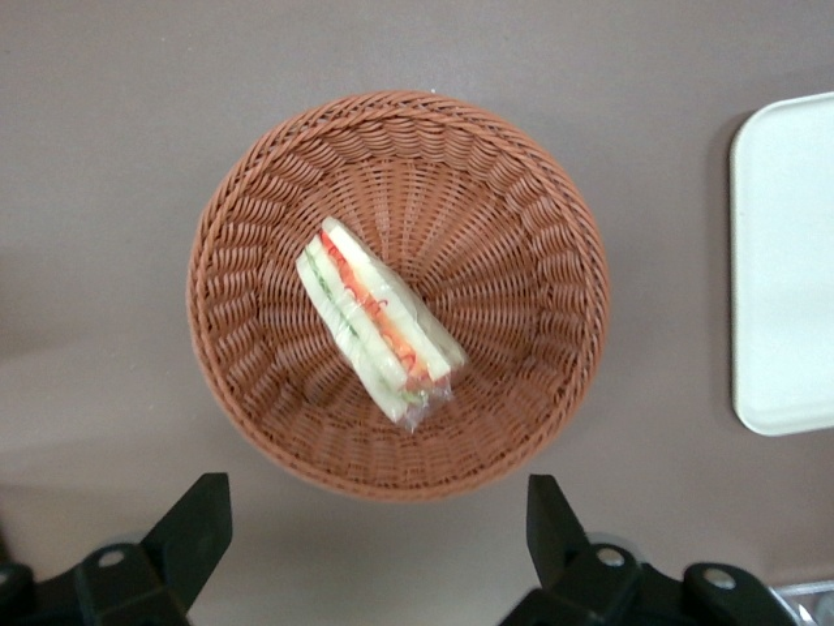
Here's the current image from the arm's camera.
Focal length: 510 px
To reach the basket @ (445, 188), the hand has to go right.
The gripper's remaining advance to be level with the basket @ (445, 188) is 227 millimeters.
